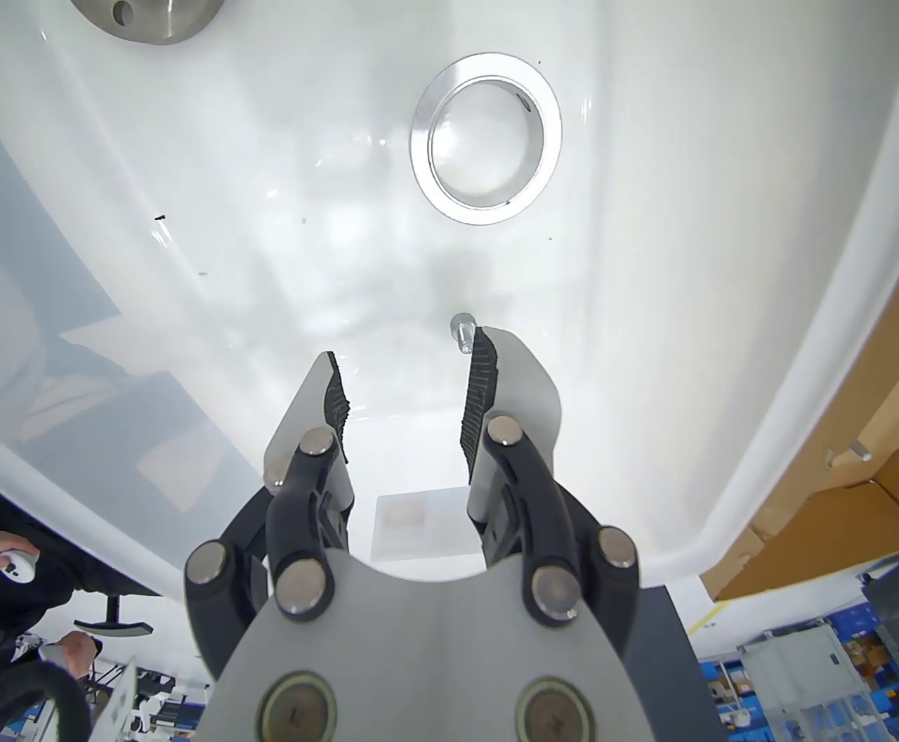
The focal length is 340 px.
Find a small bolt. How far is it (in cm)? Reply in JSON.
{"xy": [460, 330], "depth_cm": 16.4}
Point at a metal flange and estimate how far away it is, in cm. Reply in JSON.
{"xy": [147, 13], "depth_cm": 8.6}
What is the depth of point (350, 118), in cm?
11.3
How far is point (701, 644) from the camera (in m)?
3.684
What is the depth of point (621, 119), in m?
0.113
